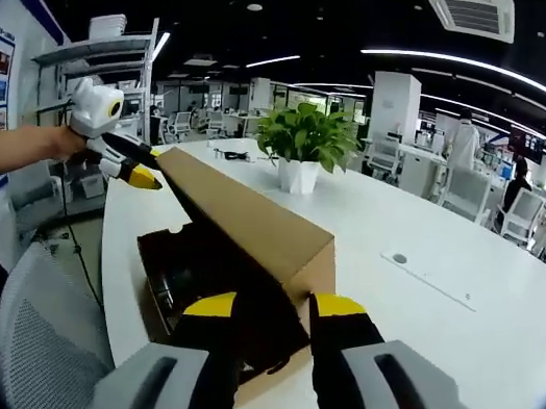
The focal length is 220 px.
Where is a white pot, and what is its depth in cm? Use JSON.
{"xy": [297, 175], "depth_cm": 75.9}
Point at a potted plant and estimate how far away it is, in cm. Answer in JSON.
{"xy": [308, 139], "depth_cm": 69.4}
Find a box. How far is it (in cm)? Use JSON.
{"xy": [204, 254], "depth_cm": 39.7}
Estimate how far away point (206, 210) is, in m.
0.167
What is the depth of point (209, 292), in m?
0.333
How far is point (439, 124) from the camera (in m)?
4.847
